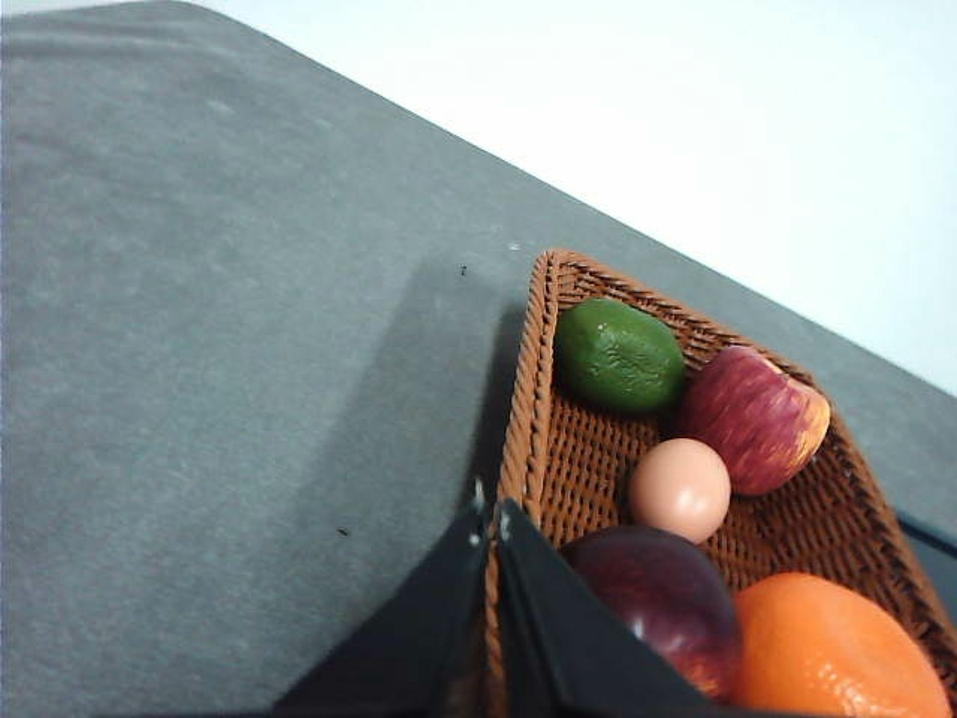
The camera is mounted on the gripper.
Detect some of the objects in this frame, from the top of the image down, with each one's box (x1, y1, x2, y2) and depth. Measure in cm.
brown wicker basket: [486, 250, 957, 715], 33.1 cm
green avocado: [553, 298, 685, 413], 34.9 cm
red apple: [677, 346, 830, 495], 33.8 cm
brown egg: [628, 438, 731, 543], 29.6 cm
red apple: [562, 525, 742, 700], 20.4 cm
orange fruit: [731, 573, 951, 718], 22.1 cm

